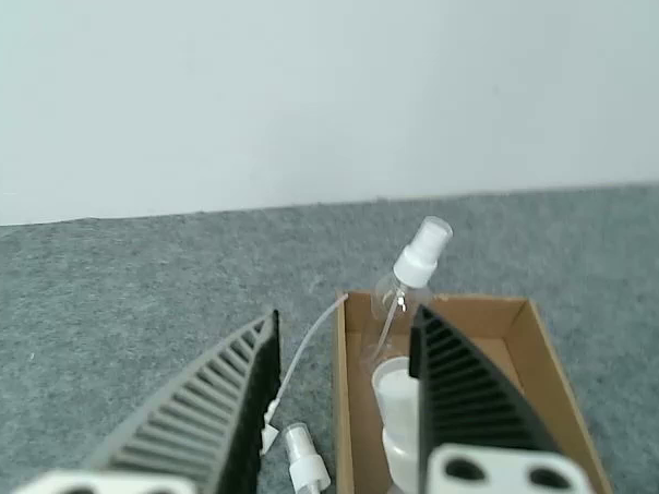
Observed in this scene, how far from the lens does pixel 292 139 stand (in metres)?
0.574

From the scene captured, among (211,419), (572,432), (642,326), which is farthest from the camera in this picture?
(642,326)

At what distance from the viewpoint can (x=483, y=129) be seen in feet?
1.962

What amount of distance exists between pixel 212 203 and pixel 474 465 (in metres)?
0.568

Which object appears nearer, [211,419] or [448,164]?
[211,419]

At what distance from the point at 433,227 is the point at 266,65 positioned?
10.77 inches

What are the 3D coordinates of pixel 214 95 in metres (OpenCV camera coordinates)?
(-0.120, -0.158, 0.516)

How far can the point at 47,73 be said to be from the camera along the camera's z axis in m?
0.480

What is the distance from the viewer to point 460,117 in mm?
578

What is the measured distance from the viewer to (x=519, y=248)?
0.575 metres

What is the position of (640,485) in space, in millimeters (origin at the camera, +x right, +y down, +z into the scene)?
(254, 195, 398)

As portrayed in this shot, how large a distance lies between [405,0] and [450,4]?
4.7 centimetres

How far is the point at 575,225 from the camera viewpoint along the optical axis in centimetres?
60.6

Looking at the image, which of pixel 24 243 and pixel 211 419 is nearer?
pixel 211 419

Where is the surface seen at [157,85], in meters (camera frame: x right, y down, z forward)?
(-0.174, -0.164, 0.503)

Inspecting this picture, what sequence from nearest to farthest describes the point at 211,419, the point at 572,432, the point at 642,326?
the point at 211,419, the point at 572,432, the point at 642,326

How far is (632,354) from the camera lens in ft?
1.586

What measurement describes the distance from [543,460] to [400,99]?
0.517 meters

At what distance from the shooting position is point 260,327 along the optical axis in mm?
120

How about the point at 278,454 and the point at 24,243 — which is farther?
the point at 24,243

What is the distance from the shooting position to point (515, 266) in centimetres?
55.3

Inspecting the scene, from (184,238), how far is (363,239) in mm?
199

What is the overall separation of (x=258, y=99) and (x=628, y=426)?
47.3 centimetres
